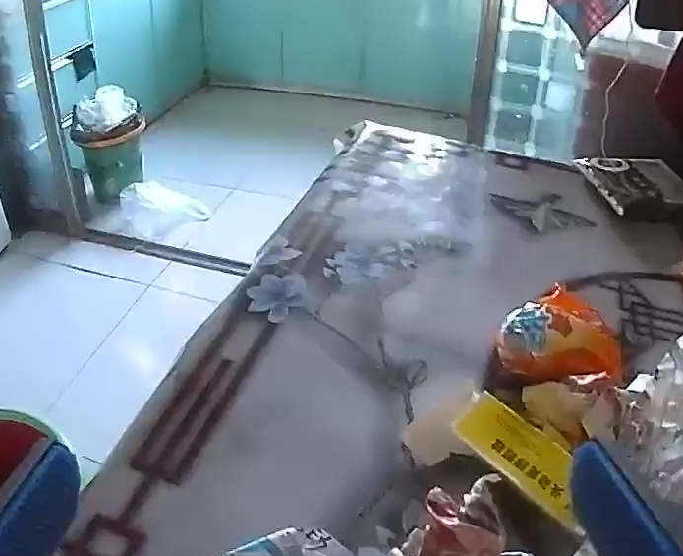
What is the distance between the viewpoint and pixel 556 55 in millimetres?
1175

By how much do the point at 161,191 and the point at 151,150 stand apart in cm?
48.1

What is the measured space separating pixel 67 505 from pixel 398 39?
278.9 cm

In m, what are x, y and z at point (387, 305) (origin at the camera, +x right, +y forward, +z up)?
(0.042, 0.546, -0.025)

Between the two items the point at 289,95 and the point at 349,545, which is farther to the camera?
the point at 289,95

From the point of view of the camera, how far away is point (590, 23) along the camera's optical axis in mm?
1059

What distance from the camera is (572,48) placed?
1155mm

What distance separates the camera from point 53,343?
4.989ft

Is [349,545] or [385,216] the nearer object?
[349,545]

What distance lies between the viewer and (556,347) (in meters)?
0.44

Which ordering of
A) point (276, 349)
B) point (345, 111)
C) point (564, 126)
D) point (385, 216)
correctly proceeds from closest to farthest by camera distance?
point (276, 349), point (385, 216), point (564, 126), point (345, 111)

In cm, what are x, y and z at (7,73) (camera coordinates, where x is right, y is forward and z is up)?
(-106.1, 163.4, 65.0)

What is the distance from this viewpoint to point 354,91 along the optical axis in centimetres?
285.0

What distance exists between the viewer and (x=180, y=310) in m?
1.65

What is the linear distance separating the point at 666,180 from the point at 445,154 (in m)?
0.30

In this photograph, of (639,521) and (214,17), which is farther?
(214,17)

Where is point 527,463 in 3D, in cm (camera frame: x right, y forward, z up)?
(11.8, 35.8, -11.8)

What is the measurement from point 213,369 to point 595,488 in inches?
15.98

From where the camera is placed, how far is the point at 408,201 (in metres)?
0.69

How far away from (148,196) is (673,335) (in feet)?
5.98

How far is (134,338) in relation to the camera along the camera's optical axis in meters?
1.55

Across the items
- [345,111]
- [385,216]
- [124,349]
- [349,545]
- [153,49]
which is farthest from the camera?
[345,111]

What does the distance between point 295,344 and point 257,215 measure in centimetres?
157.7
